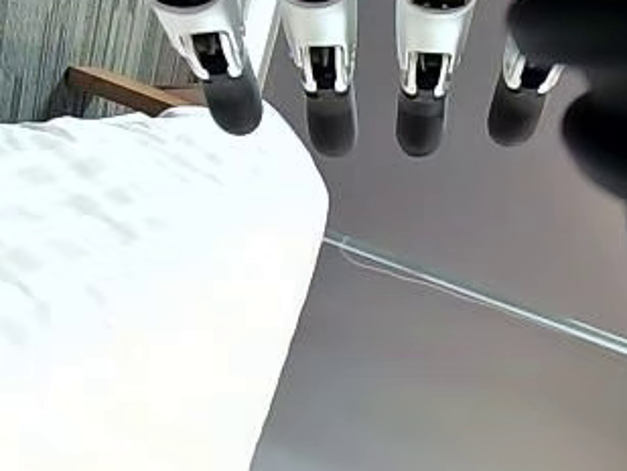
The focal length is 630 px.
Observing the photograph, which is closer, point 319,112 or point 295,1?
point 295,1

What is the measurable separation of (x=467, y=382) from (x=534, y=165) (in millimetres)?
697

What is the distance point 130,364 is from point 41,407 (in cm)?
8.1

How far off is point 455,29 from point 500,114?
4.6 centimetres

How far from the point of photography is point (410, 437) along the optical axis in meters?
1.986

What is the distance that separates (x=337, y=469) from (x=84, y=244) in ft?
5.851

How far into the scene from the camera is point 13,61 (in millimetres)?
1094

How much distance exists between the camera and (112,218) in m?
0.525

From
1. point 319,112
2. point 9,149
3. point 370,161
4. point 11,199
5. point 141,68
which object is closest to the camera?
point 319,112

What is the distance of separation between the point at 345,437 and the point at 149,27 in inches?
51.79

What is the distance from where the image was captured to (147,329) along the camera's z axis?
485mm

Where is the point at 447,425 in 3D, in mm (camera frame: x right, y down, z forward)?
(423, 606, 1948)

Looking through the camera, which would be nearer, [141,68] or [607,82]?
[607,82]

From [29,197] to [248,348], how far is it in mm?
255

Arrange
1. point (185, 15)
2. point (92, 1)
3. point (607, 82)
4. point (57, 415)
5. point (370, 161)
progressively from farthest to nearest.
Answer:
point (370, 161) → point (92, 1) → point (57, 415) → point (185, 15) → point (607, 82)

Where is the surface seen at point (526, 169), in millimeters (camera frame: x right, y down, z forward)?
(585, -185, 1699)

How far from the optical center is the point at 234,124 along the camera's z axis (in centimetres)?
18.8

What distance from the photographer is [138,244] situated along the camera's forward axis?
20.60 inches

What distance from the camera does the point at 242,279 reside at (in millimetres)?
662

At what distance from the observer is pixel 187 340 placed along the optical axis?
53.5 cm

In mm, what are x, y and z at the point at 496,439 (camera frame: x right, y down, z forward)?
(578, 652, 1924)

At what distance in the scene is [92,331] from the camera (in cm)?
43.4

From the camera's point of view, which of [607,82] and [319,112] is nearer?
[607,82]
